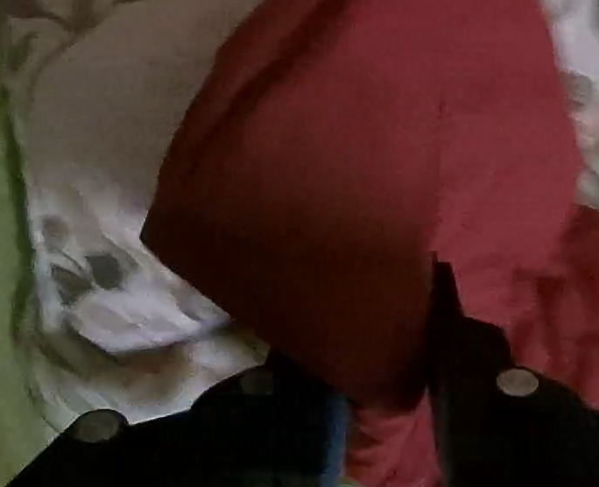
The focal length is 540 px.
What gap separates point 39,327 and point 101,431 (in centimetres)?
8.2

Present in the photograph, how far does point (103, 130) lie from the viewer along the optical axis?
0.421 ft

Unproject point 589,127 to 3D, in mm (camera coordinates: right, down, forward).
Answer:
(130, -49, 214)

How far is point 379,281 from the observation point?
9.6 cm

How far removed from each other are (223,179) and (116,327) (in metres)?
0.07

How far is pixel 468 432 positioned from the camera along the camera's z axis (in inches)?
2.87

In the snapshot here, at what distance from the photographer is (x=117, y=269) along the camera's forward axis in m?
0.14

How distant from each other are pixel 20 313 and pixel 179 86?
0.08 meters

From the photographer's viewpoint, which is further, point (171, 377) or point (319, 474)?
point (171, 377)

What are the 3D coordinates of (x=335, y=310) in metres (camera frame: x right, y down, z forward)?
(0.006, 0.012, 0.095)

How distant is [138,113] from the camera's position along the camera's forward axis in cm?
12.7

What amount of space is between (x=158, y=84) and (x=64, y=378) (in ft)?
0.28

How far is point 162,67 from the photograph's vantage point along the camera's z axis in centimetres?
12.5

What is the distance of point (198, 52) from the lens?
125mm

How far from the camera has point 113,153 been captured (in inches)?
5.09

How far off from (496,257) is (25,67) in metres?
0.14

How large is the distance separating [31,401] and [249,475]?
0.10 metres

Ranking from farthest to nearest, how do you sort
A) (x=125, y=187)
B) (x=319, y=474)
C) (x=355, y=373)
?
(x=125, y=187)
(x=355, y=373)
(x=319, y=474)

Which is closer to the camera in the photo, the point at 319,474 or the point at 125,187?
the point at 319,474

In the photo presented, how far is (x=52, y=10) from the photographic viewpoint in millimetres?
122

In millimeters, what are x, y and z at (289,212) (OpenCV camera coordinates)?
(-2, -5, 93)

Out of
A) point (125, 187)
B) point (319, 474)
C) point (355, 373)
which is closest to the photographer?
point (319, 474)
